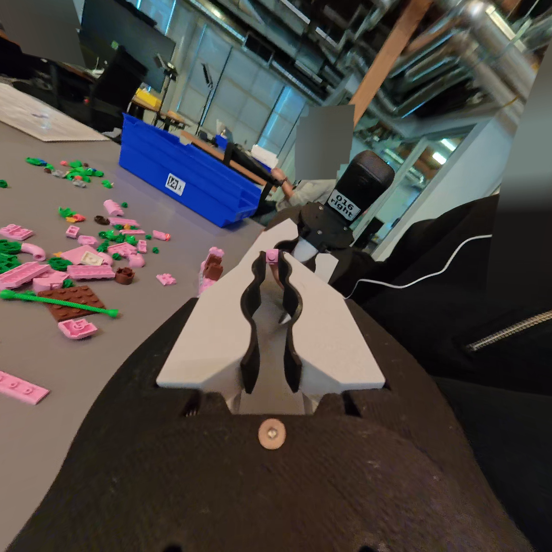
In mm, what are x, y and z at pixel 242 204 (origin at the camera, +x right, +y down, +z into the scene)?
(-98, -210, 679)

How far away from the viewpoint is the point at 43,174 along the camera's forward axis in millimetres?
319

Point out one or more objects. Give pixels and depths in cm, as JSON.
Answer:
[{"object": "grey table", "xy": [167, 260], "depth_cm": 30.9}, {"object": "green stalk", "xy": [59, 303], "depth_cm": 17.2}, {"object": "blue bin", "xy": [185, 179], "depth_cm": 49.5}, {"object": "small pink brick", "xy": [272, 256], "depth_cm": 14.4}]

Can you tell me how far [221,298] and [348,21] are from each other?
4.90 metres

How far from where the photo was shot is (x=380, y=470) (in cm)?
4.5

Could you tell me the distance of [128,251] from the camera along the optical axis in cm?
26.6

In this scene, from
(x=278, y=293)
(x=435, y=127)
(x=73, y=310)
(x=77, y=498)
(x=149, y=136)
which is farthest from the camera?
(x=435, y=127)

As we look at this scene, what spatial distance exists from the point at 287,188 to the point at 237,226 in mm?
1450

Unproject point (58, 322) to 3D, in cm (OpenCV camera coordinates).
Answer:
(-15.8, 3.4, 16.8)

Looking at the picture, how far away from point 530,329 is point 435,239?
0.17 metres

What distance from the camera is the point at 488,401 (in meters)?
0.17

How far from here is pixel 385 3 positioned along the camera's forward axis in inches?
83.26

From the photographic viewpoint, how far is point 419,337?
0.787ft

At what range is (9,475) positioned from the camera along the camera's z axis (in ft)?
0.34

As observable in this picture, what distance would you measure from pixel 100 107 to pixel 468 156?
11.668 ft

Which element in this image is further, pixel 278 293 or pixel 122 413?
pixel 278 293

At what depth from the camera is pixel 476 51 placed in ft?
6.38

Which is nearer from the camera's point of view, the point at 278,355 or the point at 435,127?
the point at 278,355
